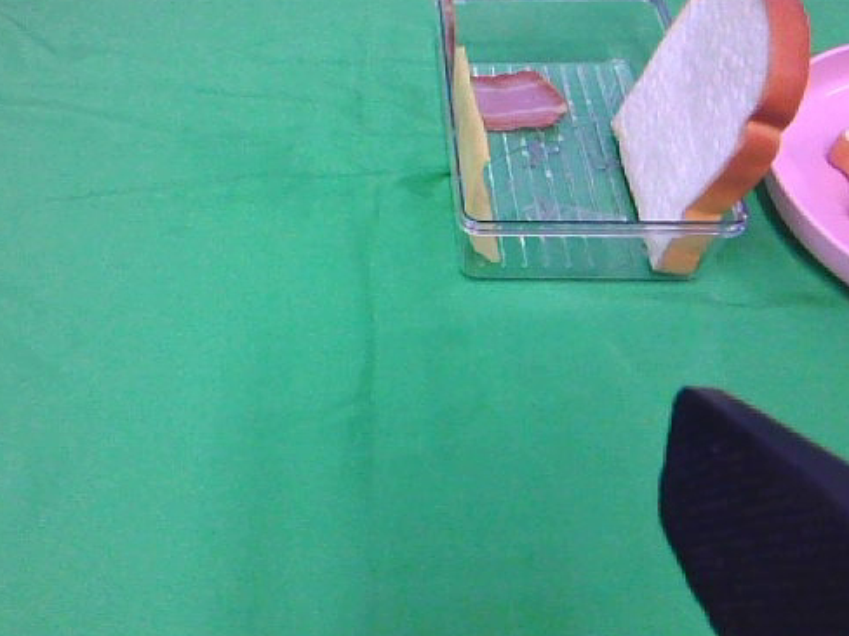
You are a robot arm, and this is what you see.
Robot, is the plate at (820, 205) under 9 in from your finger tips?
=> no
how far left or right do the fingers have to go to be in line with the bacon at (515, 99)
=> right 12.4 cm
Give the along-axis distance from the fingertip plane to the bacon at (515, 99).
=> 40.8 cm
